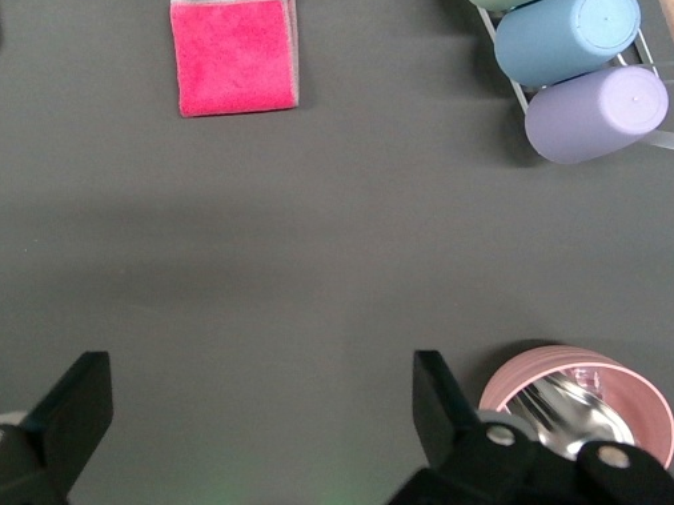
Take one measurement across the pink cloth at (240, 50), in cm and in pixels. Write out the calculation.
Actual size ~ 12.0 cm
Endpoints: (176, 55), (296, 46)
Apparent size = sqrt((296 - 176)**2 + (55 - 46)**2) = 120 px
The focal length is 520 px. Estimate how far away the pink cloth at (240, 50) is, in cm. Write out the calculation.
Distance = focal length * actual size / apparent size = 520 * 12.0 / 120 = 52.0 cm
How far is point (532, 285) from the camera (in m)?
0.580
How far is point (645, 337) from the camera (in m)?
0.591
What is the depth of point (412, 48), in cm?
52.4
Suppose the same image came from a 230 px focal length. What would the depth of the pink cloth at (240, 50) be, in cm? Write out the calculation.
Distance = focal length * actual size / apparent size = 230 * 12.0 / 120 = 23.0 cm
